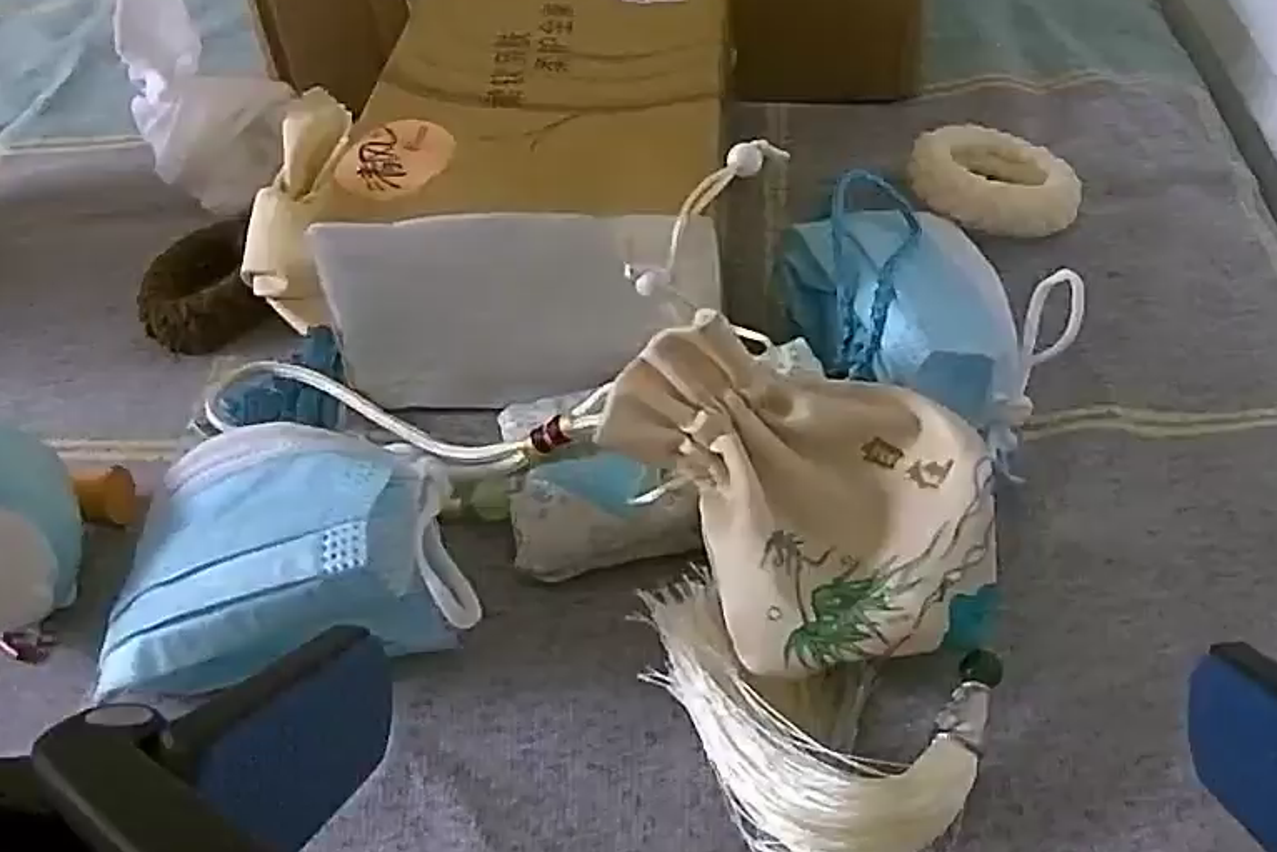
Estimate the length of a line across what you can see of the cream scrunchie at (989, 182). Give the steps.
Actual span ~ 4.8 cm
Opposite edges: (911, 155), (1078, 211)
Apparent span = sqrt((1078 - 911)**2 + (211 - 155)**2) = 176 px
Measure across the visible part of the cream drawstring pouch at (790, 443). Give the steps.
Actual span ~ 7.6 cm
Opposite edges: (705, 314), (926, 651)
Apparent span = sqrt((926 - 705)**2 + (651 - 314)**2) = 403 px
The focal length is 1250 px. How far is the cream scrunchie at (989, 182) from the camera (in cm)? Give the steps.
Depth = focal length * actual span / apparent span = 1250 * 4.8 / 176 = 34.1 cm
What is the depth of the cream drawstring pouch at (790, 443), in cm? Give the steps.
Depth = focal length * actual span / apparent span = 1250 * 7.6 / 403 = 23.6 cm
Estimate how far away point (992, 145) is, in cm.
34.2
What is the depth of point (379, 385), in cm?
29.6
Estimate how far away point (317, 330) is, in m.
0.315
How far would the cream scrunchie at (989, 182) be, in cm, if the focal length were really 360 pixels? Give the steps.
Depth = focal length * actual span / apparent span = 360 * 4.8 / 176 = 9.8 cm
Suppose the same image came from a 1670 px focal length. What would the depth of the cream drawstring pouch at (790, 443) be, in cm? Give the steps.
Depth = focal length * actual span / apparent span = 1670 * 7.6 / 403 = 31.5 cm
